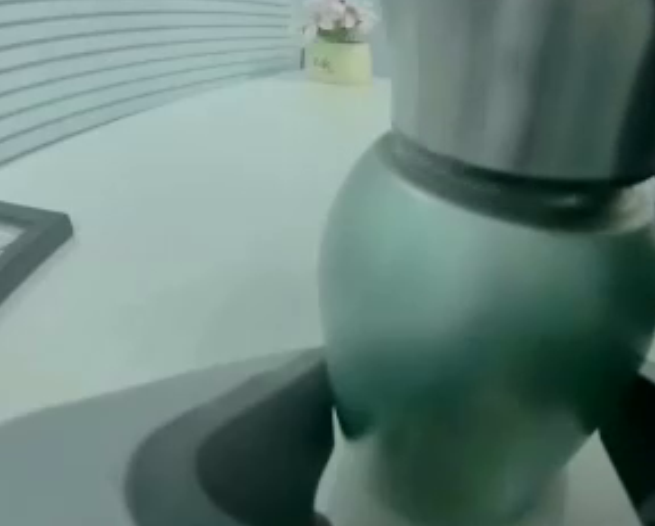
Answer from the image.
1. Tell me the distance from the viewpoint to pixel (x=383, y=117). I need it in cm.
It's about 42.4 cm away.
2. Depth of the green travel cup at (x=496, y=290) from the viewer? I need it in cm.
The depth is 5.3 cm.
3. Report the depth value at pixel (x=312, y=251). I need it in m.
Depth: 0.206 m.
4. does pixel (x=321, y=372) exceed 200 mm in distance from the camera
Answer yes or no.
no
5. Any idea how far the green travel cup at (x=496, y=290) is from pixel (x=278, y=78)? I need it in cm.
That's roughly 68.3 cm.
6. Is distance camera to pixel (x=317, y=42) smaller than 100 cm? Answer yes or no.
yes
